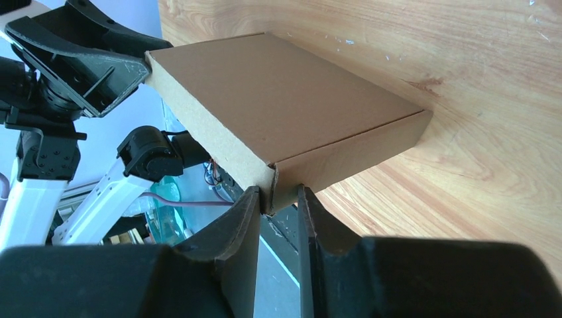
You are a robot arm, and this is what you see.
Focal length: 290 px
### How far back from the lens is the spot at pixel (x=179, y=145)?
About 19.4 in.

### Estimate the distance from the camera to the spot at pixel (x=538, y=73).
About 5.6 in.

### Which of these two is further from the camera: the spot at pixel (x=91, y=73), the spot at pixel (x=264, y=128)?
The spot at pixel (x=91, y=73).

